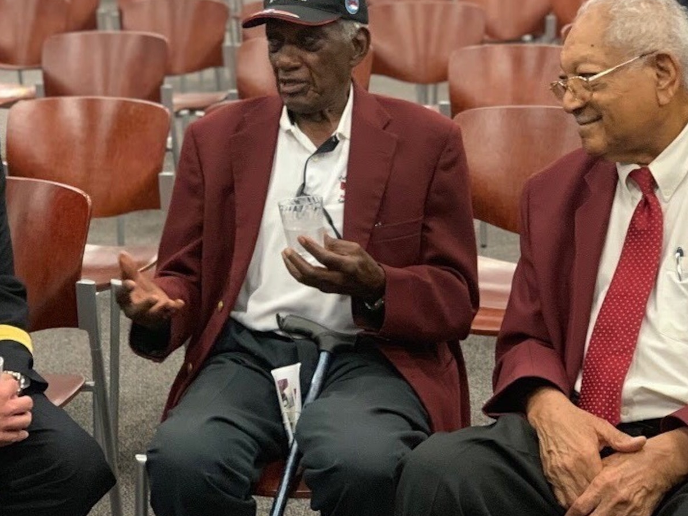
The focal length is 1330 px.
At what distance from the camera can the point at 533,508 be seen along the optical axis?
2.18 meters

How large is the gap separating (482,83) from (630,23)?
7.10 feet

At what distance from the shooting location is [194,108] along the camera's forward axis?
19.0 feet

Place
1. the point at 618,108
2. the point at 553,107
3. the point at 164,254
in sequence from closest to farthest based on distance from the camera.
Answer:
the point at 618,108 < the point at 164,254 < the point at 553,107

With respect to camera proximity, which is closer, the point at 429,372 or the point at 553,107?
the point at 429,372

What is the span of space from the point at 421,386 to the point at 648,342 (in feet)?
1.59

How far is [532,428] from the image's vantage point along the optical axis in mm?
2295

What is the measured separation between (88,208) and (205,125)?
1.11ft

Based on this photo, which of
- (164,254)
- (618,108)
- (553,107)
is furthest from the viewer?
(553,107)

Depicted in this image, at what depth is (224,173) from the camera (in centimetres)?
268

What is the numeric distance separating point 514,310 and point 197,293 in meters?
0.67

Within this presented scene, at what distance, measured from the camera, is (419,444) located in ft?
7.60

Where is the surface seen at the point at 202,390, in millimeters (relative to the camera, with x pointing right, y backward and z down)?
(-274, -2557, 255)

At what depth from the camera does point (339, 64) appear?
8.67 ft

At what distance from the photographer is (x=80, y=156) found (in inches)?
149

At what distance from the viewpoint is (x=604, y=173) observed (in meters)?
2.39

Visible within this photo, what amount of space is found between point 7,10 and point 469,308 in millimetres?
4432

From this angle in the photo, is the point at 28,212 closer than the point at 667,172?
No

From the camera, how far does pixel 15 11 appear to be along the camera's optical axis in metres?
6.44

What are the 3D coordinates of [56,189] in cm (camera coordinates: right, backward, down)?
(-64, -293, -15)

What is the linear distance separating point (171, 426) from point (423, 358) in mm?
529

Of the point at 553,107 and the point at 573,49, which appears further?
the point at 553,107

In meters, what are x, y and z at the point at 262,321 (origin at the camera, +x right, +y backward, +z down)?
(-0.16, -2.67, 0.13)
